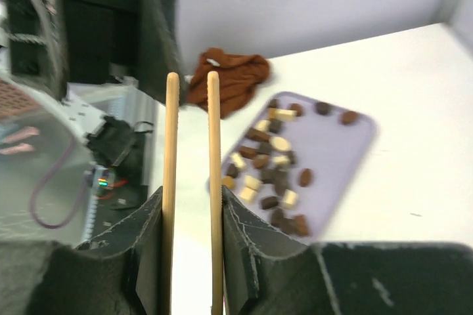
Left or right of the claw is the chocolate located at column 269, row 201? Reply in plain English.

Should be right.

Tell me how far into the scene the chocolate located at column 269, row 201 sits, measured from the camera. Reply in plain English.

I'd say 49.8 cm.

